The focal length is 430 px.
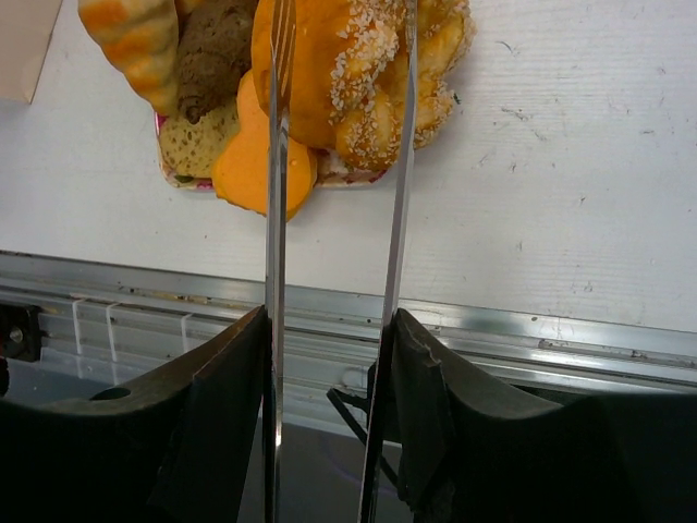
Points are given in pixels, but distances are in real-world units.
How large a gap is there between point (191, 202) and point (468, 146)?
0.251 metres

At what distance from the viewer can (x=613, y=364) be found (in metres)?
0.307

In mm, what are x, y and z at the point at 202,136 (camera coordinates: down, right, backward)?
(-108, -121, -350)

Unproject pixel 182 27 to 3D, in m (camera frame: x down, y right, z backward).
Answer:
(-0.174, -0.121, -0.306)

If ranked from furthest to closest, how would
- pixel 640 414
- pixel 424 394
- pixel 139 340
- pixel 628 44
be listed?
pixel 139 340, pixel 628 44, pixel 424 394, pixel 640 414

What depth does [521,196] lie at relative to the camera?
11.96 inches

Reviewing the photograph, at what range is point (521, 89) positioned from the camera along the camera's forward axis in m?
0.291

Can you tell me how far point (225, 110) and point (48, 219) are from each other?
0.899ft

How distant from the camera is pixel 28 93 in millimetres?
429

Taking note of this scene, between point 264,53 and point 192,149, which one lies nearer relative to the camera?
point 264,53

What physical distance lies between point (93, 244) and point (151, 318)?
101mm

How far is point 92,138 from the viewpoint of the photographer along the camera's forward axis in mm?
421

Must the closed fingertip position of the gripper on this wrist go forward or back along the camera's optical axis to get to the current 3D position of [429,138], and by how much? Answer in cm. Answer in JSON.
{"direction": "forward", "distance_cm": 11.5}

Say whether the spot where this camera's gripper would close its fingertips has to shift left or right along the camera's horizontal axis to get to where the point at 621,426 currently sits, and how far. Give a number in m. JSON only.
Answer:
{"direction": "right", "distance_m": 0.027}

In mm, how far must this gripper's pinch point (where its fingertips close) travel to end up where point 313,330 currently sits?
241

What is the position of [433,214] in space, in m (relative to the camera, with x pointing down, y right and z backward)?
(-0.041, 0.065, -0.326)

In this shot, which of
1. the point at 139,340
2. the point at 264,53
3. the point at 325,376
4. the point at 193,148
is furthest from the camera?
the point at 139,340

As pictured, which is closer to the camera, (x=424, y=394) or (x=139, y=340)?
(x=424, y=394)

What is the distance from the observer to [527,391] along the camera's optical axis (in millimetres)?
323

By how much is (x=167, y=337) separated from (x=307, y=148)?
26.1cm

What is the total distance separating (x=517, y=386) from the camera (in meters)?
0.328

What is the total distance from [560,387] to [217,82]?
334 millimetres

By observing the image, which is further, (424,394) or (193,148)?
(193,148)

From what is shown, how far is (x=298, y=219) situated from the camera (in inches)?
14.33

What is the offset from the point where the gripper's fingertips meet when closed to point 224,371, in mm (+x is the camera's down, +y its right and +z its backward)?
(6, -21, 57)

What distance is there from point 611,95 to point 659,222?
3.52 inches

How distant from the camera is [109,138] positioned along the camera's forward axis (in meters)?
0.414
